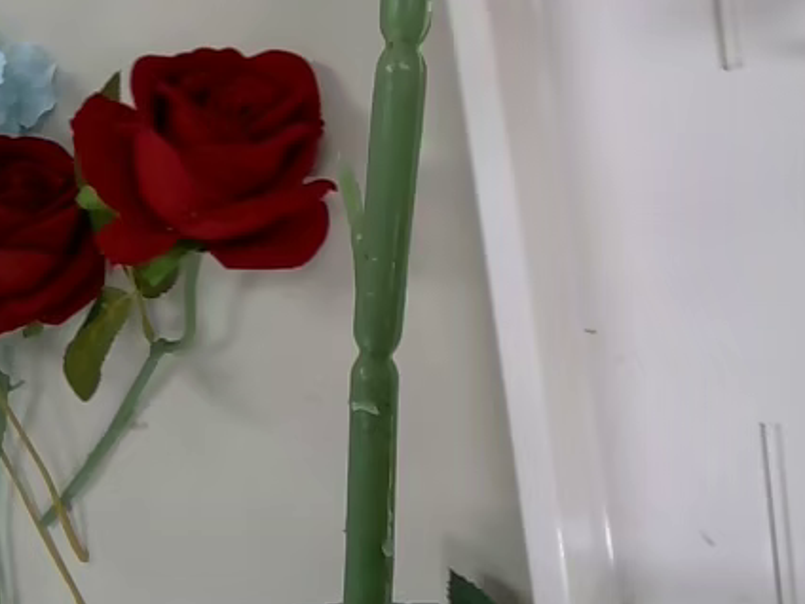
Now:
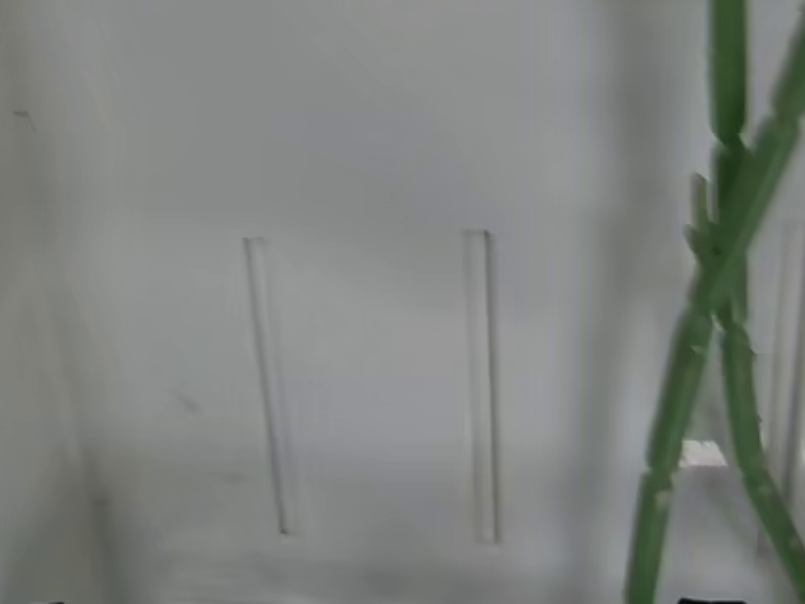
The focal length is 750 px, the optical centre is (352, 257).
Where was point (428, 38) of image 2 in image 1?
out of view
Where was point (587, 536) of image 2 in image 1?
out of view
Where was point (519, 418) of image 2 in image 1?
out of view
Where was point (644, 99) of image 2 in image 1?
out of view
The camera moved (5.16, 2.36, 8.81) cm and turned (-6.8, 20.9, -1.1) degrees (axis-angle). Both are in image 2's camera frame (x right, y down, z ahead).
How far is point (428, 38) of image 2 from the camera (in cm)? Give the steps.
In image 1: out of view, so can't triangulate
Depth ~ 14.1 cm
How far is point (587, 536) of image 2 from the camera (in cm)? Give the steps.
In image 1: out of view, so can't triangulate
Depth ~ 16.3 cm
